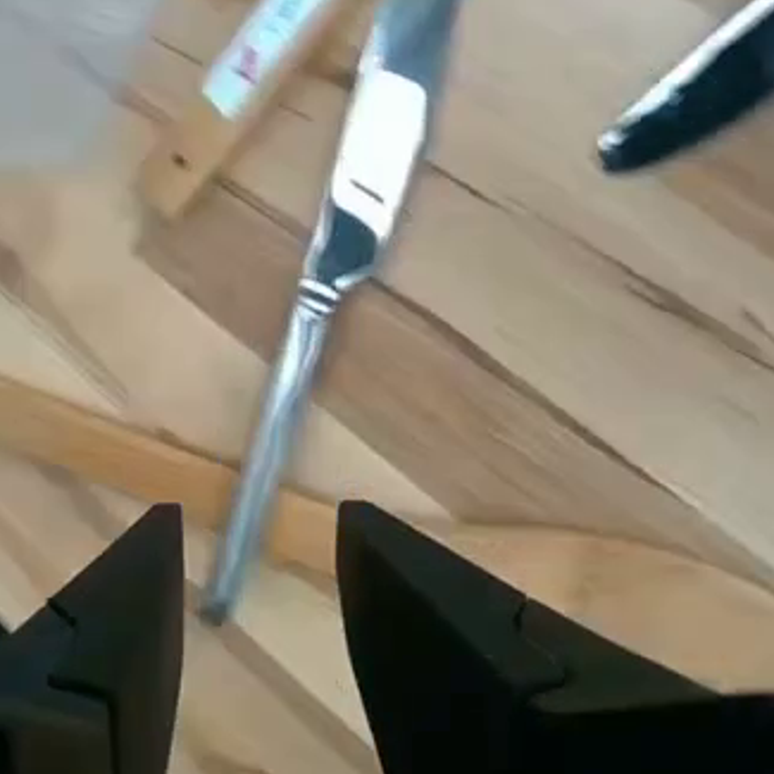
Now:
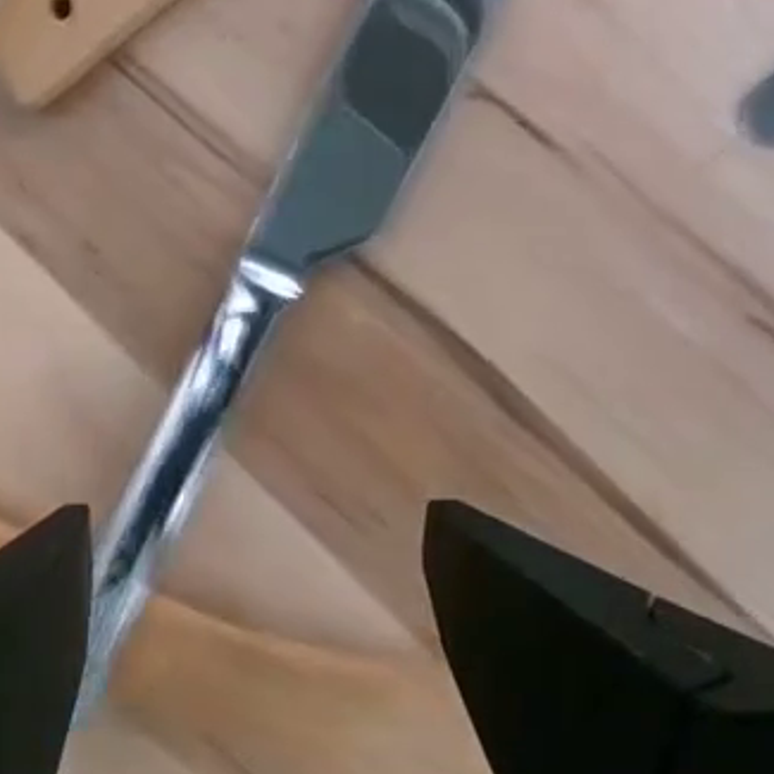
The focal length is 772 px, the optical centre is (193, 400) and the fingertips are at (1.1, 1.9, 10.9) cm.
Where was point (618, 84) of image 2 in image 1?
[518, 154]
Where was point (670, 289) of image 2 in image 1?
[574, 278]
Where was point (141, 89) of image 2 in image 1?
[236, 196]
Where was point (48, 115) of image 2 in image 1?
[187, 219]
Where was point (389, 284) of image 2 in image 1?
[397, 295]
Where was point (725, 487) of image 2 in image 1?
[631, 401]
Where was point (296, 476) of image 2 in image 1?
[360, 416]
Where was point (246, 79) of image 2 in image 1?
[288, 181]
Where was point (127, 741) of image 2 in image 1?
[287, 583]
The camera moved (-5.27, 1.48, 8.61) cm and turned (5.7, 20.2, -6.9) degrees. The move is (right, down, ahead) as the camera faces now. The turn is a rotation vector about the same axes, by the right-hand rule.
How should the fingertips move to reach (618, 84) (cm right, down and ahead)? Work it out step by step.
Match in image 1: (518, 154)
Lens distortion: small
With the camera's turn undone = (518, 154) rotated by (-5.7, -20.2, 6.9) degrees = (244, 274)
Shift in x = 244 - 618 = -374 px
Pixels from centre = 244 - 193 = 51 px
Depth = (focal length * move right - pixels from centre * move ahead) / shift = (772 * (-5.27) - 51 * 8.61) / (-374) = (-4068.44 - 439.11) / (-374) = -4507.55 / (-374) = 12.1 cm
Right of the camera = (x - centre x) * depth / focal length = (618 - 193) * 12.1 / 772 = 6.7 cm
Down from the camera = (y - centre y) * depth / focal length = (84 - 400) * 12.1 / 772 = -5.0 cm
Offset = (right, down, depth) - fingertips = (6.7, -5.0, 12.1) - (1.1, 1.9, 10.9) = (5.6, -6.9, 1.2) cm
Between the fingers? no
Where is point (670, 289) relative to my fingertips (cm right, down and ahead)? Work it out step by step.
Match in image 1: (574, 278)
Lens distortion: small
With the camera's turn undone = (574, 278) rotated by (-5.7, -20.2, 6.9) degrees = (280, 391)
Shift in x = 280 - 670 = -390 px
Pixels from centre = 280 - 193 = 87 px
Depth = (focal length * move right - pixels from centre * move ahead) / shift = (772 * (-5.27) - 87 * 8.61) / (-390) = (-4068.44 - 749.07) / (-390) = -4817.51 / (-390) = 12.4 cm
Right of the camera = (x - centre x) * depth / focal length = (670 - 193) * 12.4 / 772 = 7.7 cm
Down from the camera = (y - centre y) * depth / focal length = (289 - 400) * 12.4 / 772 = -1.8 cm
Offset = (right, down, depth) - fingertips = (7.7, -1.8, 12.4) - (1.1, 1.9, 10.9) = (6.6, -3.7, 1.5) cm
Between the fingers? no
